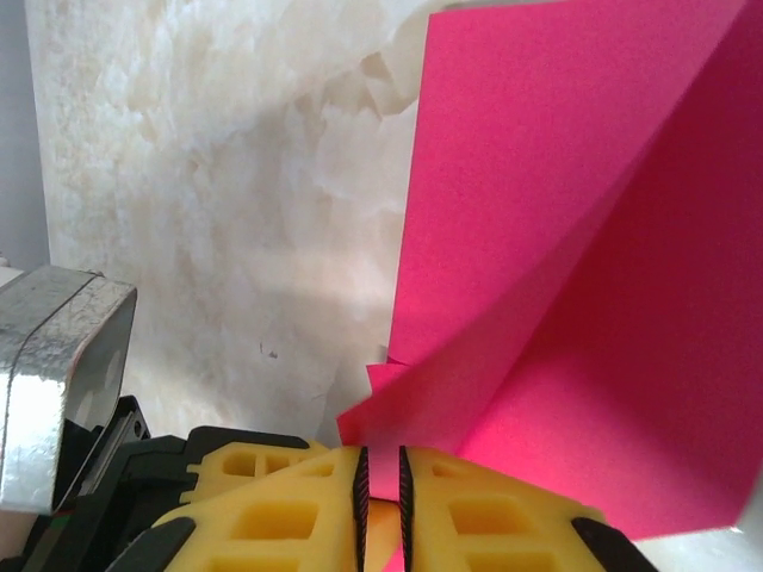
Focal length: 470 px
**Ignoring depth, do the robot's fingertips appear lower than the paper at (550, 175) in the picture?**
yes

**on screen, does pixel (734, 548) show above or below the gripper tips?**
below

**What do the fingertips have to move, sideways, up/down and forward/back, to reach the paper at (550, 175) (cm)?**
right: 3.9 centimeters, up: 4.9 centimeters, forward: 4.2 centimeters

